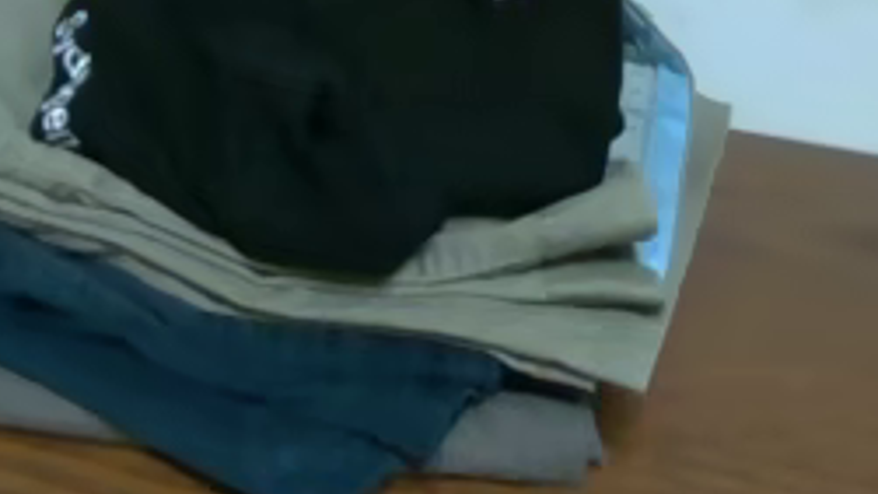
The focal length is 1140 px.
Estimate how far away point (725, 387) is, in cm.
41.4
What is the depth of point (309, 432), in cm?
33.3
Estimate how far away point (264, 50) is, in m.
0.352
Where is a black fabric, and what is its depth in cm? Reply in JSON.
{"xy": [337, 99], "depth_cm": 34.3}
